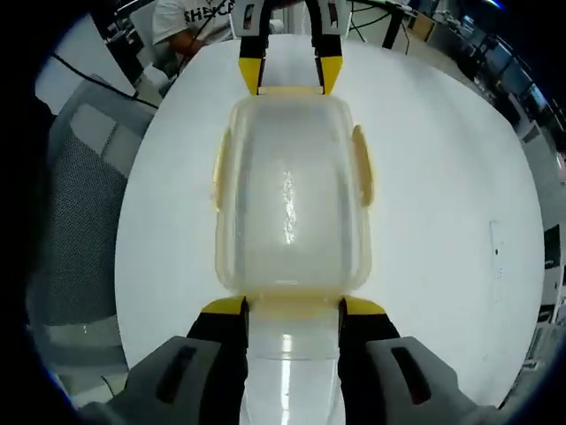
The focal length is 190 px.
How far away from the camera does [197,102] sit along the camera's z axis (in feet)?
0.74

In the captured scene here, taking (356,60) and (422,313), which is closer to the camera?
(422,313)

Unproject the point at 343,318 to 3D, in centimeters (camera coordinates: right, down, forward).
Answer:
(2.7, 5.2, 8.2)

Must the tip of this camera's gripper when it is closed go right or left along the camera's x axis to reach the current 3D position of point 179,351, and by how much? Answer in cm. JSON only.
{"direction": "left", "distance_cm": 5.2}

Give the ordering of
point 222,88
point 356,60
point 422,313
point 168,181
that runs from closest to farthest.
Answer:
point 422,313 → point 168,181 → point 222,88 → point 356,60

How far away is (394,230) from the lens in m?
0.17

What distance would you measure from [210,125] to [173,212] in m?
0.12

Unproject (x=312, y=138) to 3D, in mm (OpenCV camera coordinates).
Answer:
(24, -82, 188)

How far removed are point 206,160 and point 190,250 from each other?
102 mm

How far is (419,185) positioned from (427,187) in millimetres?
14

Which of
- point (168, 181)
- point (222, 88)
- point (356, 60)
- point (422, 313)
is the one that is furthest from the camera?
point (356, 60)

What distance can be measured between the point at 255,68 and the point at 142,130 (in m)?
0.26

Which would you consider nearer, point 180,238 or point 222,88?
point 180,238

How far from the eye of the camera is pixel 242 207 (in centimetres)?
17.4

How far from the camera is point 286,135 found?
189 mm

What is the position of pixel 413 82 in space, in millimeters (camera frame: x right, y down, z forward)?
(251, -271, 246)

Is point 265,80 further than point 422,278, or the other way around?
point 265,80

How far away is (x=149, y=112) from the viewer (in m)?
0.23

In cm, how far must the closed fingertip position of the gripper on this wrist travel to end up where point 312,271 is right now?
3.0

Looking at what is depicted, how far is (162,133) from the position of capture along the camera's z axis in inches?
8.37

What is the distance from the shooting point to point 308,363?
0.462ft

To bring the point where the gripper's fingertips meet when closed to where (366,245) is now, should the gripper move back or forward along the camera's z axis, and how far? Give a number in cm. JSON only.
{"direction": "forward", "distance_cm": 4.0}

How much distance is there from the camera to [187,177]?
0.629 feet

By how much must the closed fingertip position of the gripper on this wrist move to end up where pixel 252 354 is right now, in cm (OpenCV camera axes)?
(-4.8, 8.0, 1.6)

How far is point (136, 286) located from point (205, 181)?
6.25 inches

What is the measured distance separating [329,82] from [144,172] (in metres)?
0.25

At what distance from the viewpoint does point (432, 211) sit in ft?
0.59
